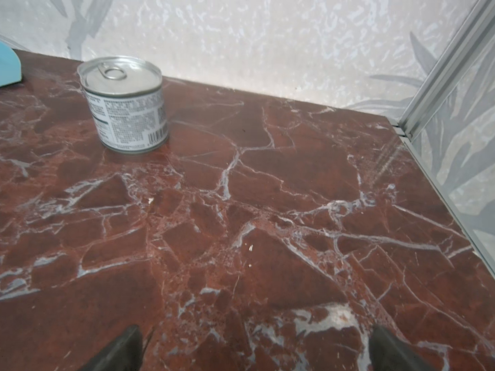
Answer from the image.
What 3D move, in the hand's own frame, puts the fingertips on the silver tin can in millimetres? Positive means left and up and forward. Answer: +122, +66, +164
